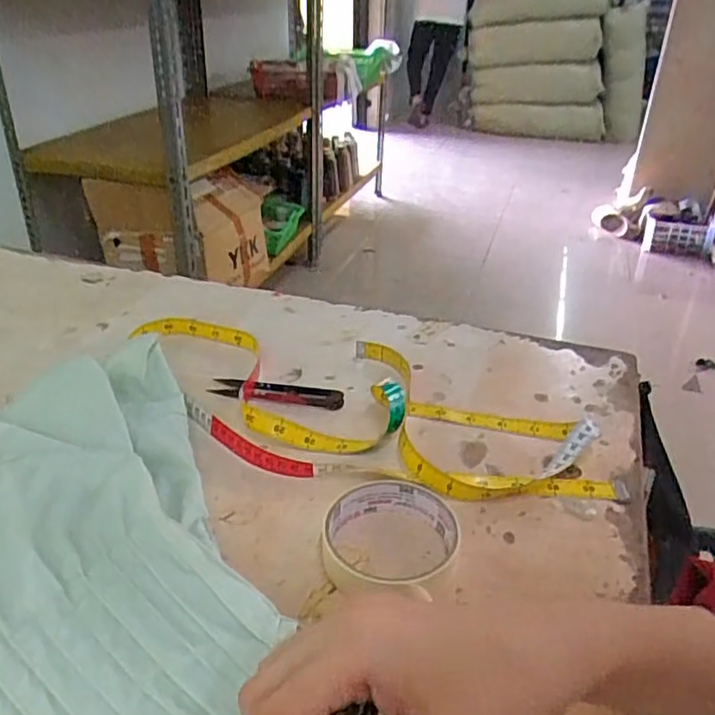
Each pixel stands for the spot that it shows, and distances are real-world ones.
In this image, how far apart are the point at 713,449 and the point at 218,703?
2044mm

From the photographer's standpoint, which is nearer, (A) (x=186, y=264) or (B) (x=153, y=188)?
(B) (x=153, y=188)

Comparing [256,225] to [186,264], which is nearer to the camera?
[186,264]

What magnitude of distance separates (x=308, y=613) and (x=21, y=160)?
5.296 ft

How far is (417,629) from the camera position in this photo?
221 millimetres

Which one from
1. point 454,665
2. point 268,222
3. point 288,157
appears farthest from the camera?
point 288,157

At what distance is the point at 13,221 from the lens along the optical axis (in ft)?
7.015

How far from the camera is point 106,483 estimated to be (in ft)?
1.375

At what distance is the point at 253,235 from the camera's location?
1971 mm

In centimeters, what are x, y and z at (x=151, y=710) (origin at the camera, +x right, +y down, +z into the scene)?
(-9.7, 16.7, 30.6)

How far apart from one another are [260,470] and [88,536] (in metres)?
0.128

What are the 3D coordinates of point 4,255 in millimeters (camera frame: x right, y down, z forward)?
(-433, -125, 794)

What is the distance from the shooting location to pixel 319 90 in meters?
2.299

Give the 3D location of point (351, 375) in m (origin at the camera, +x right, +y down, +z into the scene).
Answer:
(-0.006, 0.016, 0.579)

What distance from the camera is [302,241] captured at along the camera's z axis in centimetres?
255.0

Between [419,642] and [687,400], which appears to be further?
[687,400]

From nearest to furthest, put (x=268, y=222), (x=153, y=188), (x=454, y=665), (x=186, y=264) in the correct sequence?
(x=454, y=665) → (x=153, y=188) → (x=186, y=264) → (x=268, y=222)

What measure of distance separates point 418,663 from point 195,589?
0.171 metres

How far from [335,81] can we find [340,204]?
58.1 cm

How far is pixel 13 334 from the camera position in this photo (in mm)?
642

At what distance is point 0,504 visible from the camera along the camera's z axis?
0.409 m

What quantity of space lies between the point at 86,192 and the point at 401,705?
167.3 cm

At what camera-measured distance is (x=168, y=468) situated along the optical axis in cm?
45.4
